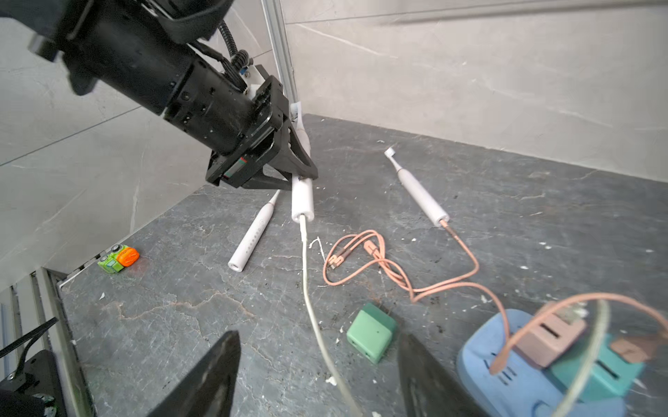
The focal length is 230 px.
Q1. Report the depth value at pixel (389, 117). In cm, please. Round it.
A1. Approx. 61 cm.

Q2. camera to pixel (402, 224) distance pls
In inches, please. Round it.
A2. Approx. 15 in.

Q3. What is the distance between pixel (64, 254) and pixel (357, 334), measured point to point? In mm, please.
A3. Approx. 614 mm.

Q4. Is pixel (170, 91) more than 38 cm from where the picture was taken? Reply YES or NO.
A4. NO.

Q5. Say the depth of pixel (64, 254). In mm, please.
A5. Approx. 481 mm.

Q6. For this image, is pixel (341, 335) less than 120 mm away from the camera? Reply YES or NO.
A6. NO.

